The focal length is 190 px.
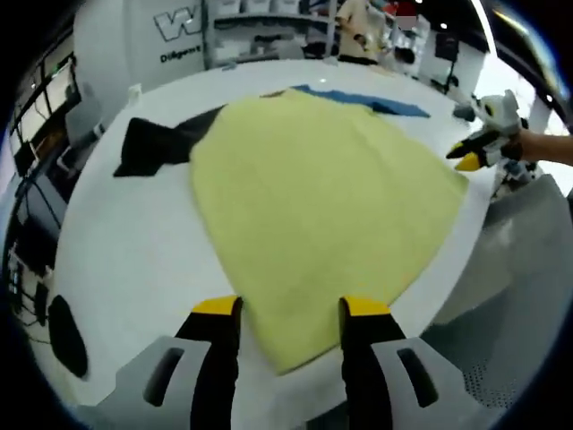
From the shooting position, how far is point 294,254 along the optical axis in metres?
0.150

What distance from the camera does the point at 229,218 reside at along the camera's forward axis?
0.168 metres

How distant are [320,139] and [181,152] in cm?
19.5

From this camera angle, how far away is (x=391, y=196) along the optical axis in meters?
0.193

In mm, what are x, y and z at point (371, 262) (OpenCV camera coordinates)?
(68, 40, 148)

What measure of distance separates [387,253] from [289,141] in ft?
0.599

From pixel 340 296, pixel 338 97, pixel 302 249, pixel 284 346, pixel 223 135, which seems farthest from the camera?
pixel 338 97

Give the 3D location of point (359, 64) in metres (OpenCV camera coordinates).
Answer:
(0.542, -1.189, 1.083)

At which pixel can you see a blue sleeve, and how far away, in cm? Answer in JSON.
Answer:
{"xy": [358, 97], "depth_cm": 40.9}

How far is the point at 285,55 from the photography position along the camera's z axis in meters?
1.460

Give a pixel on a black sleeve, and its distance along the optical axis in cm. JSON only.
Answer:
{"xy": [148, 148], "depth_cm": 20.1}

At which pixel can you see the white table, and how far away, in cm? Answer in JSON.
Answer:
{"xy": [134, 242], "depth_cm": 14.9}

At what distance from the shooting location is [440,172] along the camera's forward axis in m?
0.234

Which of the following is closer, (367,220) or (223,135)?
(367,220)

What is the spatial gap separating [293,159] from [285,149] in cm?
2.4

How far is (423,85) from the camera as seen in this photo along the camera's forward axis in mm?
1123

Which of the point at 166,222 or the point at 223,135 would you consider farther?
the point at 223,135

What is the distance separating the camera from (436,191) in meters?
0.207

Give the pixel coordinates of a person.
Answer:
(354, 27)

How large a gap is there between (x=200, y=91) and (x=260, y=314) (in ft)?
1.951

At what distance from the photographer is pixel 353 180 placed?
0.668 ft
